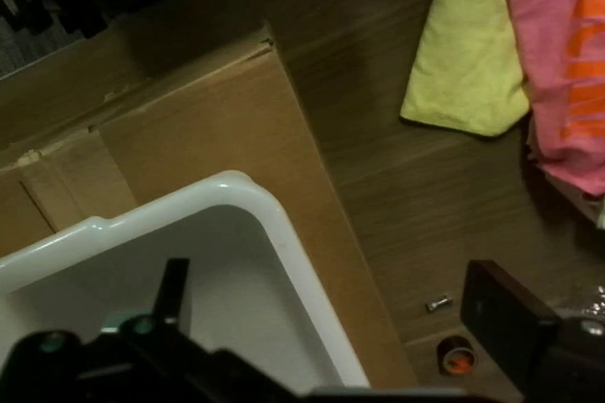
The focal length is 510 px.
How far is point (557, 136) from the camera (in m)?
0.542
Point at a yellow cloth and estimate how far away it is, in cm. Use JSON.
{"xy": [470, 52], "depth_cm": 56.2}
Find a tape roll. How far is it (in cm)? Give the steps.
Pixel: (457, 355)
Edge pixels: (436, 359), (474, 352)
Apparent span = √((474 - 436)² + (359 - 352)²) = 39 px
Real span ≈ 5.2 cm
Distance from the camera = focal length · real span / apparent span = 510 · 5.2 / 39 = 68.0 cm
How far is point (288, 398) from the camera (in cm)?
8.6
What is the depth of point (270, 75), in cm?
33.7
